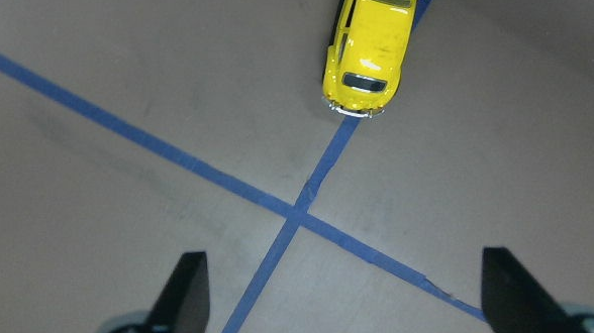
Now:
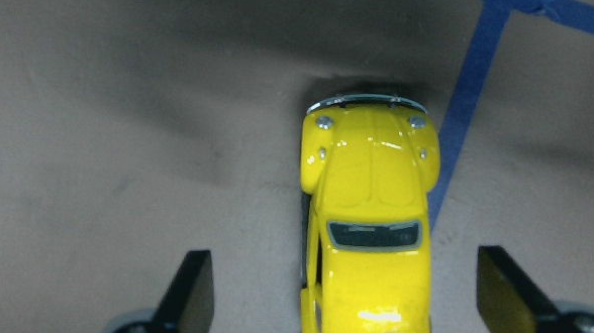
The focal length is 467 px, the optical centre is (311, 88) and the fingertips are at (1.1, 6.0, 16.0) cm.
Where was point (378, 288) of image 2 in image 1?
[383, 22]
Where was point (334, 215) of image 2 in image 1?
out of view
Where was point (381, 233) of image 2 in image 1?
out of view
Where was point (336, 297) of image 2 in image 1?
[360, 22]
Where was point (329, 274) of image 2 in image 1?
[359, 11]
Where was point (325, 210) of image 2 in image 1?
out of view
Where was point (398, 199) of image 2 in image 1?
out of view
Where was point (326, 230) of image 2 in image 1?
out of view
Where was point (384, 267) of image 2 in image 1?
[388, 13]
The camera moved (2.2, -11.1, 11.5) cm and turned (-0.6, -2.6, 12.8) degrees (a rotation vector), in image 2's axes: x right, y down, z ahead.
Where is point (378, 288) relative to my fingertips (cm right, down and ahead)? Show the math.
Match in image 1: (383, 22)
Lens distortion: small
With the camera's turn undone = (383, 22) rotated by (0.6, 2.6, -12.8) degrees = (388, 0)
Shift in y = 0 - 288 = -288 px
Pixels from centre = 0 - 88 = -88 px
Depth = (focal length * move down - pixels from centre * move ahead) / shift = (467 * (-11.1) - (-88) * 11.5) / (-288) = (-5183.7 - (-1012)) / (-288) = -4171.7 / (-288) = 14.5 cm
Right of the camera = (x - centre x) * depth / focal length = (378 - 311) * 14.5 / 467 = 2.1 cm
Down from the camera = (y - centre y) * depth / focal length = (288 - 88) * 14.5 / 467 = 6.2 cm
Offset = (right, down, depth) - fingertips = (2.1, 6.2, 14.5) - (1.1, 6.0, 16.0) = (1.0, 0.2, -1.5) cm
If I closed now, would that point be between the fingertips? yes
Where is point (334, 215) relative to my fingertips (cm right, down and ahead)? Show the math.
Match in image 1: out of view, so can't triangulate
Depth: about 15.3 cm
Right of the camera = (x - centre x) * depth / focal length = (334 - 311) * 15.3 / 467 = 0.8 cm
Down from the camera = (y - centre y) * depth / focal length = (215 - 88) * 15.3 / 467 = 4.2 cm
Offset = (right, down, depth) - fingertips = (0.8, 4.2, 15.3) - (1.1, 6.0, 16.0) = (-0.3, -1.8, -0.7) cm
If I closed now, would that point be between the fingertips? no
